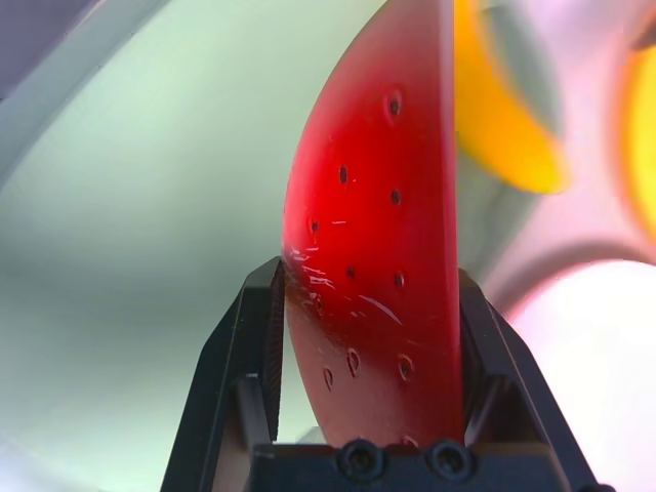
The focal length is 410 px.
[INFO] the watermelon at pixel (379, 236) z-depth: 9.0 cm
[INFO] pixel (146, 18) depth value: 16.3 cm
[INFO] farther target (pixel (332, 97), pixel (147, 265)): pixel (147, 265)
